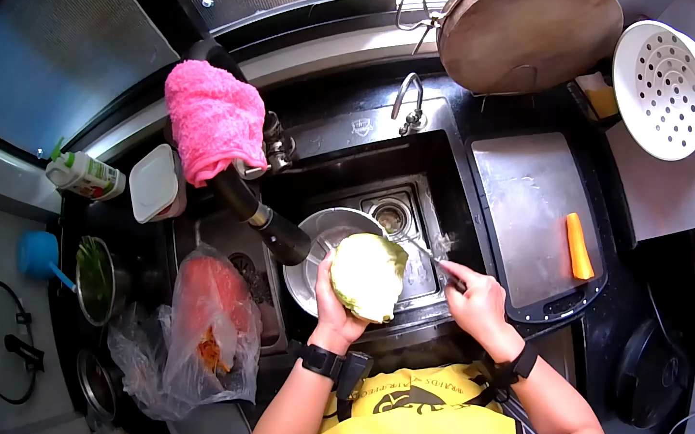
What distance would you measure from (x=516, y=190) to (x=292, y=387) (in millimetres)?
501

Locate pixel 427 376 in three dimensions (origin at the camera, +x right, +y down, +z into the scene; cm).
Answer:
(11.1, 23.5, 38.0)

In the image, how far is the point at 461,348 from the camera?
1.544 feet

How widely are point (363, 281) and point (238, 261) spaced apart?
38.5cm

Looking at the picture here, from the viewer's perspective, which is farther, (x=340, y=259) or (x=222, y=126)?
(x=340, y=259)

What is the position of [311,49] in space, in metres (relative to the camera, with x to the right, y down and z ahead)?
(-0.078, -0.314, 0.494)

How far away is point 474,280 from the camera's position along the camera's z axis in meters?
0.362

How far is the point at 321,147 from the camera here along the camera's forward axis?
1.863ft

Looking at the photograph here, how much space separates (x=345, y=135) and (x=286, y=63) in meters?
0.188

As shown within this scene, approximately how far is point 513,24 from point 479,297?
0.398 m

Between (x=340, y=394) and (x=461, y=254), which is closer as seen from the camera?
(x=340, y=394)

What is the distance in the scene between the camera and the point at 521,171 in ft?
1.626

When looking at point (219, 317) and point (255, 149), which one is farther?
point (219, 317)

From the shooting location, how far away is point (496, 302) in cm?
35.2

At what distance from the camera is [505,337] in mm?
323

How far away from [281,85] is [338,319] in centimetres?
45.2

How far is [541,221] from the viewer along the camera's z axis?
0.470 m

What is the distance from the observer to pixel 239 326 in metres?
0.507

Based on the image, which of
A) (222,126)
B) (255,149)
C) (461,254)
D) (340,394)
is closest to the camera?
(222,126)

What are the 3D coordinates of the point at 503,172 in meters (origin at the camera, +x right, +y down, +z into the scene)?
(0.290, -0.087, 0.499)

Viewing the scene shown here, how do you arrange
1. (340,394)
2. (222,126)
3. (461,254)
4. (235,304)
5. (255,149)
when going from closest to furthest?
1. (222,126)
2. (255,149)
3. (340,394)
4. (235,304)
5. (461,254)

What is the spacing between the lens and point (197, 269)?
1.737 feet

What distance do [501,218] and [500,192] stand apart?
0.048 meters
